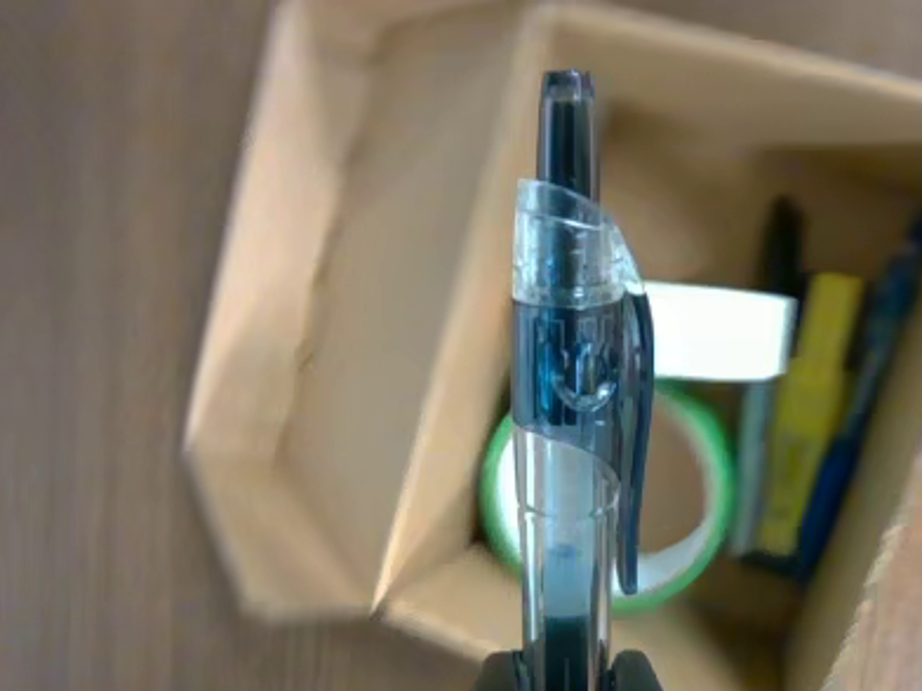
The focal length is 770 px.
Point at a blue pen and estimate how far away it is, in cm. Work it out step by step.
Position in the image: (892, 297)
Edges: (797, 575), (919, 217)
Size in the image = √((919 − 797)² + (575 − 217)²) = 378 px
Real size ≈ 14.1 cm
Depth = focal length × real size ÷ size in the image = 770 × 14.1 ÷ 378 = 28.7 cm
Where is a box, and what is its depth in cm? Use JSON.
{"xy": [349, 398], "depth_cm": 29.8}
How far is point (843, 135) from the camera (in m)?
0.252
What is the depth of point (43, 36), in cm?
36.7
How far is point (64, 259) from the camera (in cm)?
38.1
